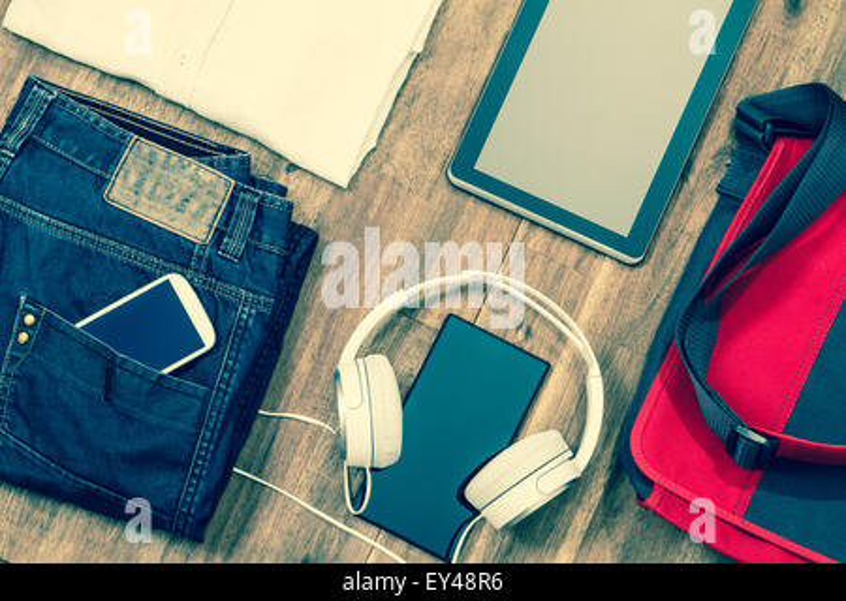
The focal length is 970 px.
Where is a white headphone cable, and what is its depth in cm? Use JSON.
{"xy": [322, 515], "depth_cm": 76.5}
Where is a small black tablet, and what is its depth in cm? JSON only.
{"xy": [454, 432], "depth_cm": 75.7}
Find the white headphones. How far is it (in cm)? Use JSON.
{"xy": [501, 472], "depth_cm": 70.4}
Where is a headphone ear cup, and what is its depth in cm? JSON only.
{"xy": [517, 477], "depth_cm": 69.7}
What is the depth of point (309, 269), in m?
0.785
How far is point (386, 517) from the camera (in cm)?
75.7
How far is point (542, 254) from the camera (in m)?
0.777
